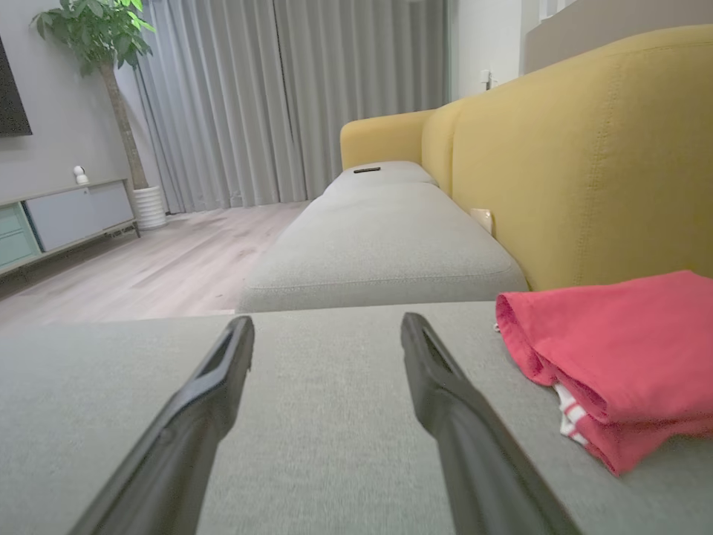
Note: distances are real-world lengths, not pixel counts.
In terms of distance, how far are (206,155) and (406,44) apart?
2.218 metres

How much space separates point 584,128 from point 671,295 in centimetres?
34.0

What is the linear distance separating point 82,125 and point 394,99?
2.714m

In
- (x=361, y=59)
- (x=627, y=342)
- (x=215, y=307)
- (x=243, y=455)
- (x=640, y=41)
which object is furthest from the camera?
(x=361, y=59)

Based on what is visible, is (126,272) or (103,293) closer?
(103,293)

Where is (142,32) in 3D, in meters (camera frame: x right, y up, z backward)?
(-2.063, 2.283, -3.468)

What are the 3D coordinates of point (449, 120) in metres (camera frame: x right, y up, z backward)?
(0.394, 0.626, -1.654)

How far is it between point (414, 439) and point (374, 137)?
279.7 centimetres

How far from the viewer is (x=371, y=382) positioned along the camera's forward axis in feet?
0.999

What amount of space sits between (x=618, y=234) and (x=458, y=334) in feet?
1.105

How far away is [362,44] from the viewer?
3442 mm

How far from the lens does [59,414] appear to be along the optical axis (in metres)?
0.294

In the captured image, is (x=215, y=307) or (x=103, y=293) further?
(x=103, y=293)

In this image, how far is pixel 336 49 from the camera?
3.465 meters

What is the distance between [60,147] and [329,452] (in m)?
3.419

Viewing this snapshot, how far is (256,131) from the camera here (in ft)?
12.243

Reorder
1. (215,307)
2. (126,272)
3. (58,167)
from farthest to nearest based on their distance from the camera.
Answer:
(58,167), (126,272), (215,307)

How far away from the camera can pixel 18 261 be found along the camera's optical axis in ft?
6.184

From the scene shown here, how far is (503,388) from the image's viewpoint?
0.954 feet

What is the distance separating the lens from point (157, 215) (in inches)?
129.57

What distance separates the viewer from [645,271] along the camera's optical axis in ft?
1.823

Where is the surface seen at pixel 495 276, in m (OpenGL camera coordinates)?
(0.243, -0.018, -0.669)

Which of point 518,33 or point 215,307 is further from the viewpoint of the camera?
point 518,33
